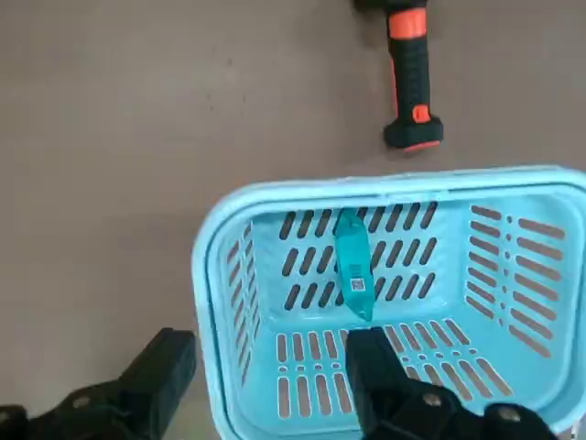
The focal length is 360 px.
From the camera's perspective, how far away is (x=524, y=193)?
255mm

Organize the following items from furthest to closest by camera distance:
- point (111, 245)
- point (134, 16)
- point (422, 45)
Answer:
point (111, 245)
point (134, 16)
point (422, 45)

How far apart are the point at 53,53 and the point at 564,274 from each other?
21.33 inches

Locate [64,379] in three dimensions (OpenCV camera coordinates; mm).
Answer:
(-303, 203, 460)

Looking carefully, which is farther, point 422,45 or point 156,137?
point 156,137

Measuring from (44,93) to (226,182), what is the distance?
8.48 inches

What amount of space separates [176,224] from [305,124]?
192mm

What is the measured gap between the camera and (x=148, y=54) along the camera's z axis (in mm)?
378

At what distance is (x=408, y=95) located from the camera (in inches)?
13.45

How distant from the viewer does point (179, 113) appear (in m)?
0.394

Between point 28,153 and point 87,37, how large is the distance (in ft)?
0.473

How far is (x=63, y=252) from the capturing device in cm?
42.2

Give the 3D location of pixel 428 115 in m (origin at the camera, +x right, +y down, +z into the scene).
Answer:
(0.129, -0.105, 0.343)

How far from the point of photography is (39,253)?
420 mm

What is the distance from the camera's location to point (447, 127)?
418 mm

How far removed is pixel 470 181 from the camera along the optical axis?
0.248 metres

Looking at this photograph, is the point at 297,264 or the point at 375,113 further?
the point at 297,264

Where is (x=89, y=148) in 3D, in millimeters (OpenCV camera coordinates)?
(-233, -84, 396)

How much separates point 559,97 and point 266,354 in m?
0.458

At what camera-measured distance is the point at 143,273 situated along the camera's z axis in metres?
0.434

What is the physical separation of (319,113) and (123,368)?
40.9cm

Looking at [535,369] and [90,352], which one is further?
[90,352]

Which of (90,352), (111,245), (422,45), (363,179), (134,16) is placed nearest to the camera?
(363,179)
